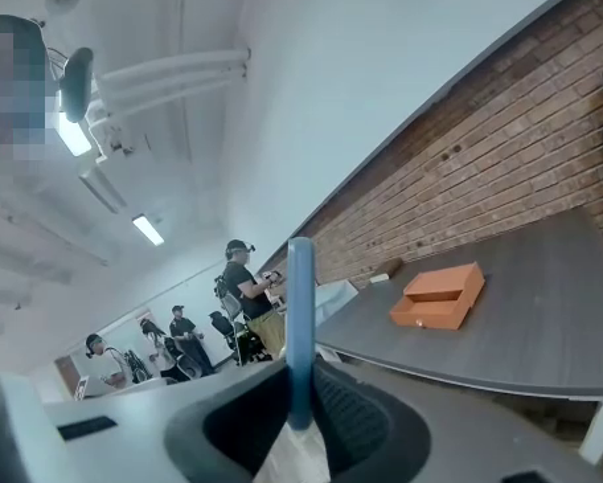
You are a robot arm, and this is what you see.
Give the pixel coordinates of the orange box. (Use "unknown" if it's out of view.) 441,298
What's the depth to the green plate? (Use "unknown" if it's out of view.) unknown
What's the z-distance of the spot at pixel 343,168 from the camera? Approximately 1.2 m.
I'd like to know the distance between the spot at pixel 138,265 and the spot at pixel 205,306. Approximately 1.7 m.
